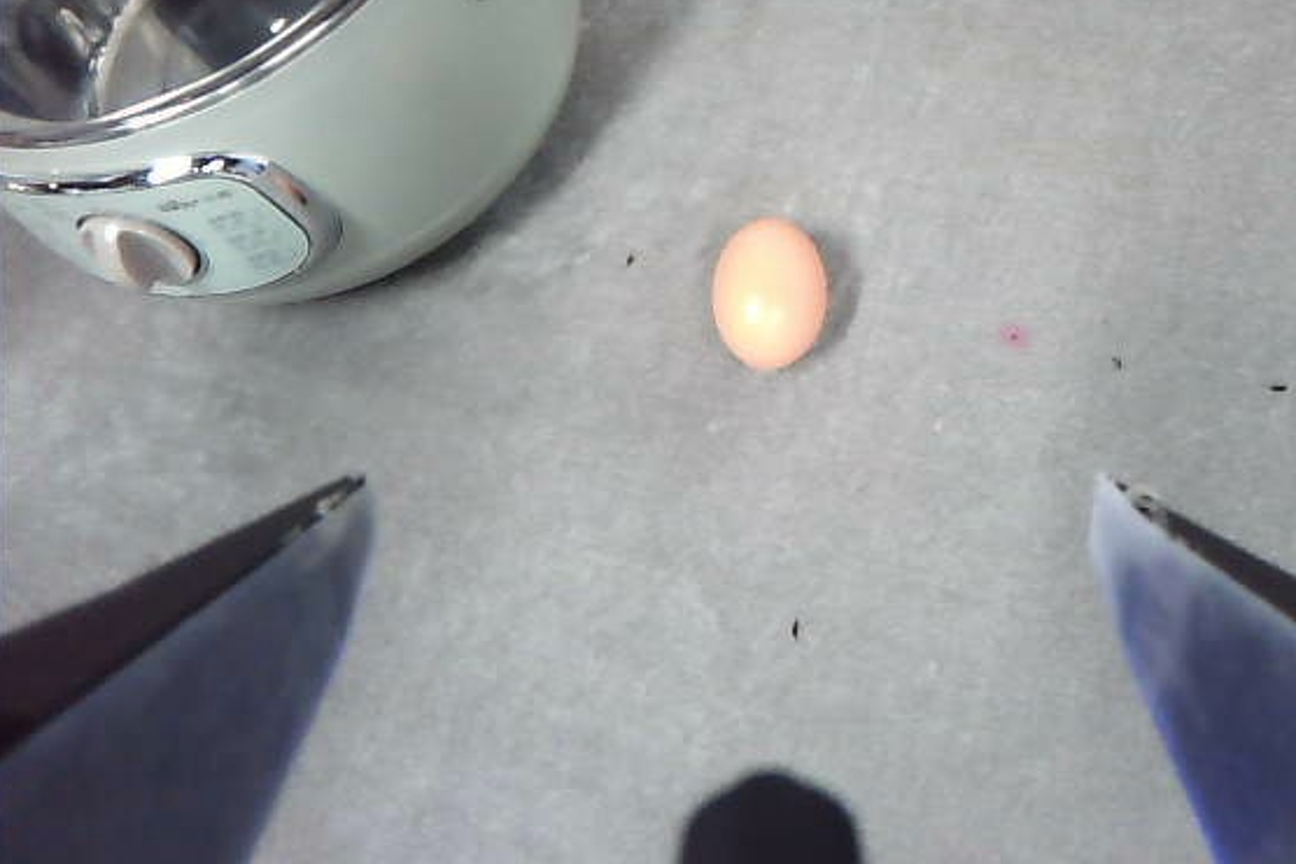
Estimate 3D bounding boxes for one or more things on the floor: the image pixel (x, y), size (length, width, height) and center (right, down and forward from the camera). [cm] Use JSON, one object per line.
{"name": "brown egg", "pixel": [770, 280], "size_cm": [5.3, 4.0, 3.7], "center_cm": [4.7, -4.8, 38.4]}

